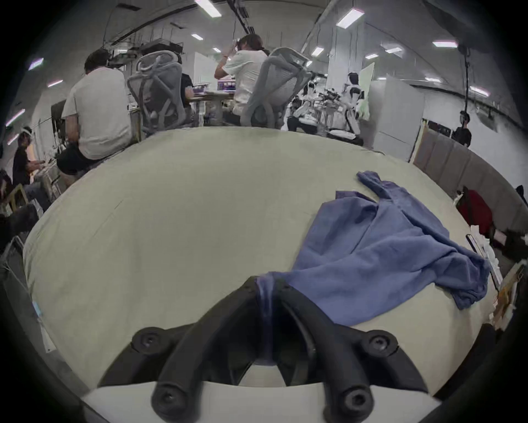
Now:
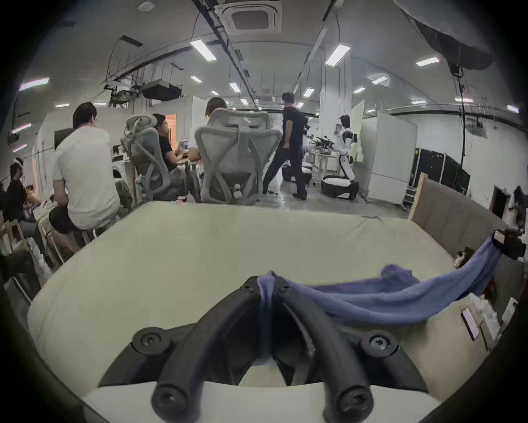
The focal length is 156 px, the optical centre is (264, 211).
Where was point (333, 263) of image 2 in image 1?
[343, 160]
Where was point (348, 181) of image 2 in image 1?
[353, 134]
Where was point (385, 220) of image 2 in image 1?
[388, 156]
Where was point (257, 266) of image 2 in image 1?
[275, 151]
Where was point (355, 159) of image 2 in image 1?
[361, 116]
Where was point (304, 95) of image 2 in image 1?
[313, 54]
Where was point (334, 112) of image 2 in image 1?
[344, 72]
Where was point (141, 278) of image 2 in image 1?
[160, 163]
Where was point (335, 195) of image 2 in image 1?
hidden
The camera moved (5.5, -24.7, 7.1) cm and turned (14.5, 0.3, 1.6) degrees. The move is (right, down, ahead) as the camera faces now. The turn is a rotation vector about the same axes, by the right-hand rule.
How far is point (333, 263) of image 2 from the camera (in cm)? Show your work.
In image 1: (343, 160)
Lens distortion: too large to triangulate
Depth: about 50.1 cm
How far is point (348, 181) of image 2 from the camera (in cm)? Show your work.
In image 1: (353, 134)
Lens distortion: too large to triangulate
Depth: about 253.7 cm
